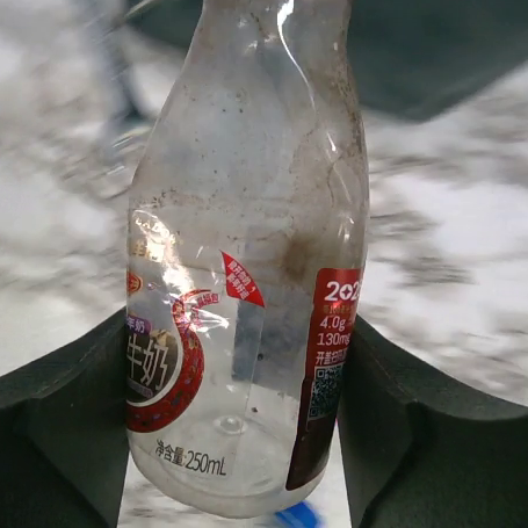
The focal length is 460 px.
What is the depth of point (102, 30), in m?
0.318
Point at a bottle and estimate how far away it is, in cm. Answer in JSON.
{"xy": [247, 217], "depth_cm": 10.5}
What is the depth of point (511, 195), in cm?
41.0
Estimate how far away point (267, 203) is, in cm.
10.5
